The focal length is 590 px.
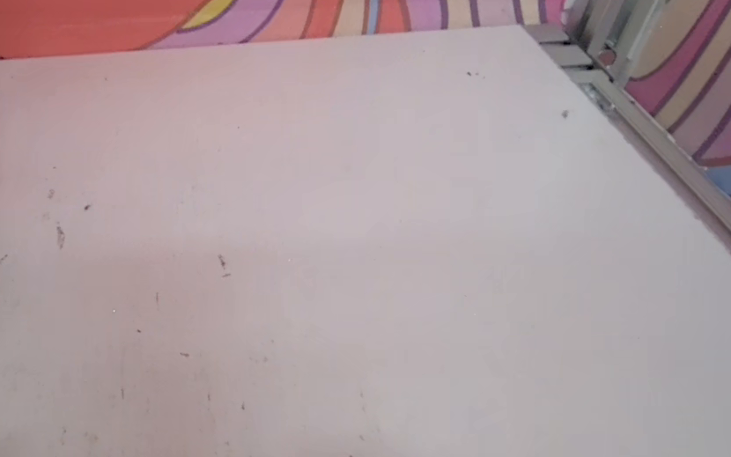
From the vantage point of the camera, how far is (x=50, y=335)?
0.198m

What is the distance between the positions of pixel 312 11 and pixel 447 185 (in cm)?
17.6

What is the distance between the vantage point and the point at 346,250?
25.7 centimetres

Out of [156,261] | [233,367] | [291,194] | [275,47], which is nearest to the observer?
[233,367]

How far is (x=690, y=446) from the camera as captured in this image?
0.222 metres

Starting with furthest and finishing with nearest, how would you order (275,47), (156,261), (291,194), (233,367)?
(275,47) → (291,194) → (156,261) → (233,367)

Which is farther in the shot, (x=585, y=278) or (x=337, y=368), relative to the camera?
(x=585, y=278)

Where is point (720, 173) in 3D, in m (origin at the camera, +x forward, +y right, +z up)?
(0.410, 0.183, 0.027)

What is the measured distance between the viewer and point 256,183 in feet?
0.915

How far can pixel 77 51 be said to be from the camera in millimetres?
365

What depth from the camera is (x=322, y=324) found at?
22.8 centimetres

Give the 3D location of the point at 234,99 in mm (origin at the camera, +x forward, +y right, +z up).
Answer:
(327, -73, 67)

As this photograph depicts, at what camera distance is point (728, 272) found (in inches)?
11.24

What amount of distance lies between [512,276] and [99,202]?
0.176 metres

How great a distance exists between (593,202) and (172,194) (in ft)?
0.606

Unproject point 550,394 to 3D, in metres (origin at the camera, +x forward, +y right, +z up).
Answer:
(0.226, 0.057, -0.052)

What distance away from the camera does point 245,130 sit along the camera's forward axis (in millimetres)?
307

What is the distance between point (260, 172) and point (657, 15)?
293 millimetres

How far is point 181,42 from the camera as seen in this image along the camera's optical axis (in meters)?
0.390

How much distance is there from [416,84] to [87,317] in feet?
0.748

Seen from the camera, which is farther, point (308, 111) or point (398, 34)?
point (398, 34)

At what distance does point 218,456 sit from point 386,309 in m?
0.086

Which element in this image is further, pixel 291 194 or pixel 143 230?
pixel 291 194
